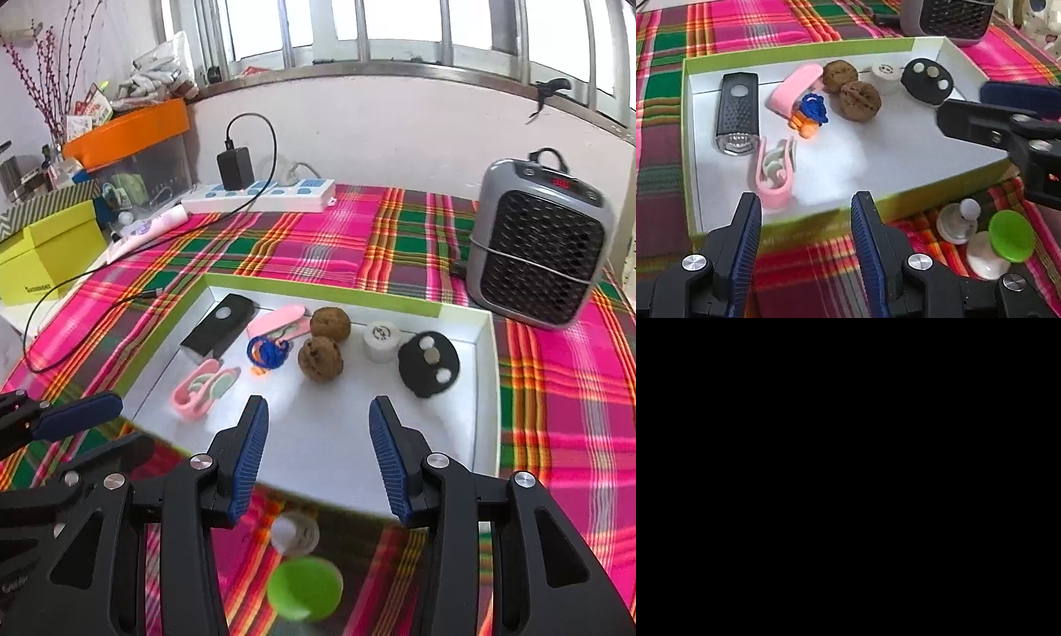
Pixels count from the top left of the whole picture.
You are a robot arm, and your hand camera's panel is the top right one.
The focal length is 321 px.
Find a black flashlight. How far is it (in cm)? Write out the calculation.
Location: (738, 111)
Opposite edges: (717, 114), (759, 114)
Apparent size = 759 - 717 = 42 px
Actual size ~ 2.7 cm
Depth = focal length * actual size / apparent size = 321 * 2.7 / 42 = 20.6 cm
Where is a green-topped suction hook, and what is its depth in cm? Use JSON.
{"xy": [1010, 236], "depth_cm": 14.0}
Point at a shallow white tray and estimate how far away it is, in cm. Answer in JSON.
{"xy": [909, 151], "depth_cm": 21.9}
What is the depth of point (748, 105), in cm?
20.9
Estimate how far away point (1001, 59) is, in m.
0.338
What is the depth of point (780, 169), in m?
0.185
